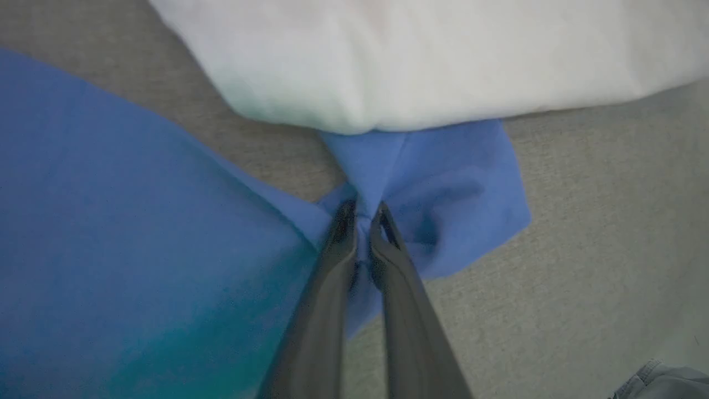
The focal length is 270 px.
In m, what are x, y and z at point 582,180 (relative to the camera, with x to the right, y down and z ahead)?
(0.127, -0.005, 0.147)

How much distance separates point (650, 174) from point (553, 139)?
9.6 cm

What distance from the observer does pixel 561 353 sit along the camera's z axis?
13.5 centimetres

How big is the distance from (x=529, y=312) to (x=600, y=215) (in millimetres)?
74

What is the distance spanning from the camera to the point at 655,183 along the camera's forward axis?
0.172 m

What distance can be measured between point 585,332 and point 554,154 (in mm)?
99

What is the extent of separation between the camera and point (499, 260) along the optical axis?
12.6 cm

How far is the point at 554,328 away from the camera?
0.134m

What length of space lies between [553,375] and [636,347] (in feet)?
0.242

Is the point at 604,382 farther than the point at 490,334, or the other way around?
the point at 604,382

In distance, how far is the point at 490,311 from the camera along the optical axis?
123mm

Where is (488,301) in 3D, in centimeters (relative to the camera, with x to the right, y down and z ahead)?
(6.2, 5.1, 12.3)

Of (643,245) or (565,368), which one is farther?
(643,245)

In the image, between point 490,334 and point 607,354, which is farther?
point 607,354

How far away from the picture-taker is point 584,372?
140mm

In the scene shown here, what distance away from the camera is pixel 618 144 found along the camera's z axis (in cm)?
16.0

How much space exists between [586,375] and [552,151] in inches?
4.92

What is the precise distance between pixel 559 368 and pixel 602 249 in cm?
7.0

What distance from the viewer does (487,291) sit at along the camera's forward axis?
0.122 meters

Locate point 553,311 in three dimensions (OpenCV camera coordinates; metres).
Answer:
(0.102, 0.062, 0.134)

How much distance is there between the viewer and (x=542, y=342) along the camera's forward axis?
5.18 inches
